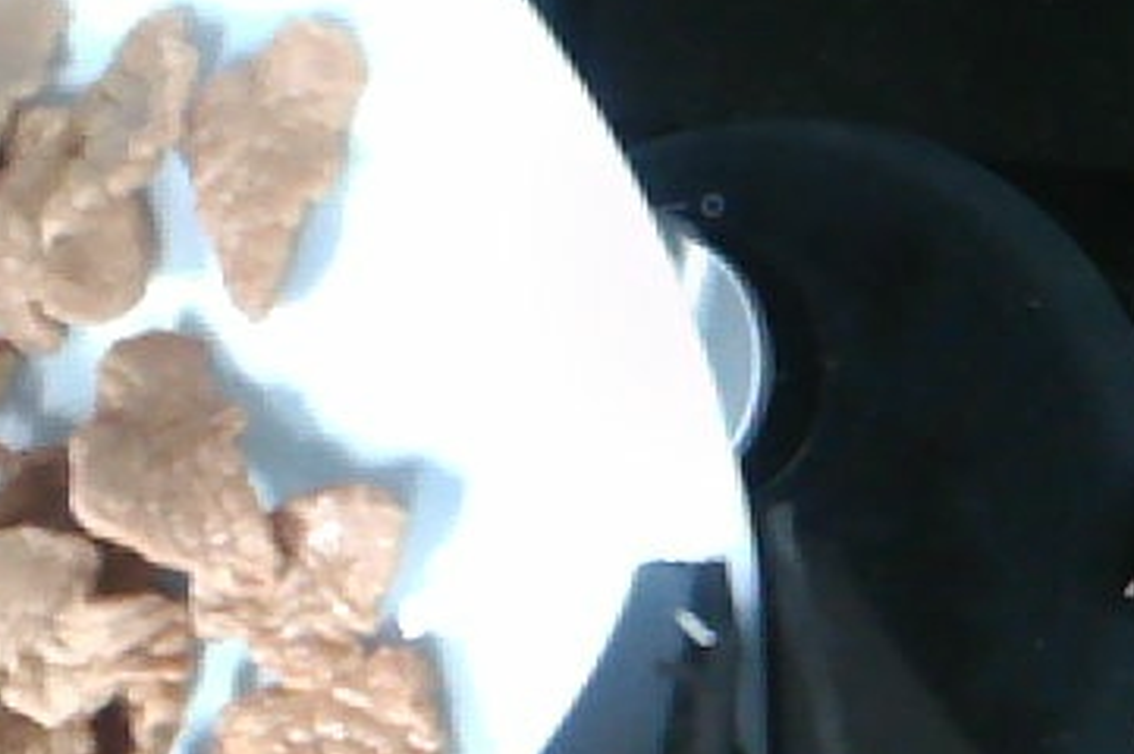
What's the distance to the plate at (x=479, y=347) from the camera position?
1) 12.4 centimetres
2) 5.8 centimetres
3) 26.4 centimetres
1
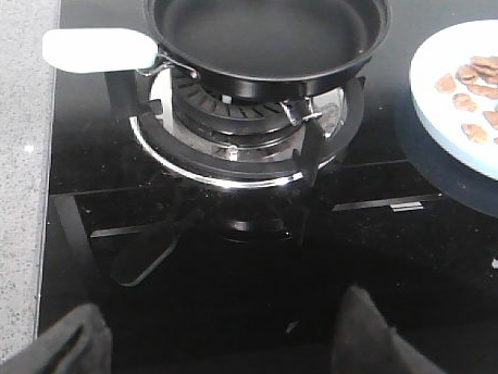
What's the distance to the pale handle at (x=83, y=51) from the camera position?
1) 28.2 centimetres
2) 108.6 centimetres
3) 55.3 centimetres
1
